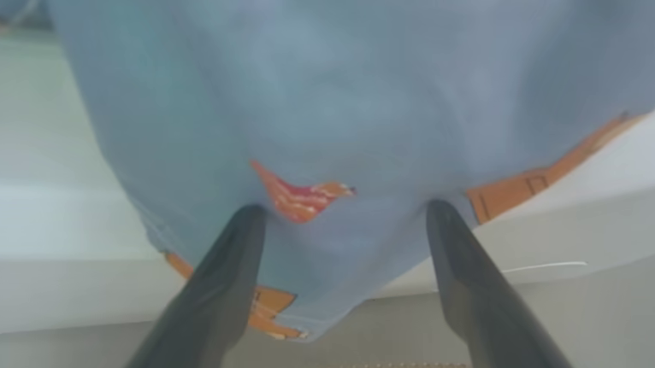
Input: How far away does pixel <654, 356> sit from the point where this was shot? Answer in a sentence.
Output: From the lens, pixel <654, 356> is about 36.2 centimetres away.
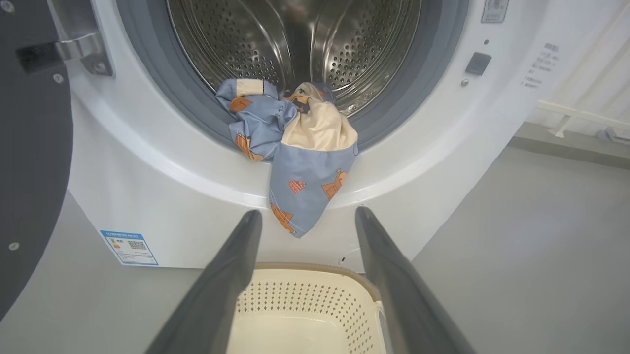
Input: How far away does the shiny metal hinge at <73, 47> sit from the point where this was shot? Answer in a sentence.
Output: From the lens, the shiny metal hinge at <73, 47> is about 20.4 centimetres away.
